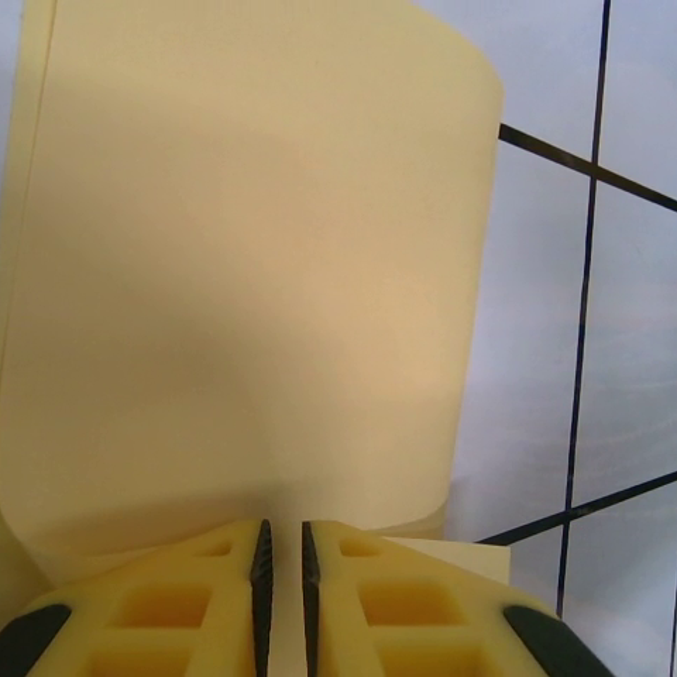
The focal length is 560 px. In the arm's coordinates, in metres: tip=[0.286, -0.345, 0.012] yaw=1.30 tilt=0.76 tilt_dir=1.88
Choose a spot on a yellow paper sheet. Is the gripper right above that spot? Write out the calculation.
Yellow paper sheet: pixel (234, 296)
Going straight down, the gripper lands at: (271, 536)
Error right in the image ≈ -0.007 m
Error up in the image ≈ 0.042 m
Image right, in the arm's axes = (cos(yaw), sin(yaw)) = (cos(1.30), sin(1.30)) = (0.267, 0.964)
Image up, in the arm's axes = (-sin(yaw), cos(yaw)) = (-0.964, 0.267)
Move = error right × image right + error up × image up = -0.007 × (0.267, 0.964) + 0.042 × (-0.964, 0.267) = (-0.042, 0.004) m
Target = tip + move = (0.286, -0.345) + (-0.042, 0.004) = (0.244, -0.341) m
Distance to move = √((-0.042)² + 0.004²) = 0.042 m
Lined up (within 0.02 m)? 0.042 ≥ 0.02, so no
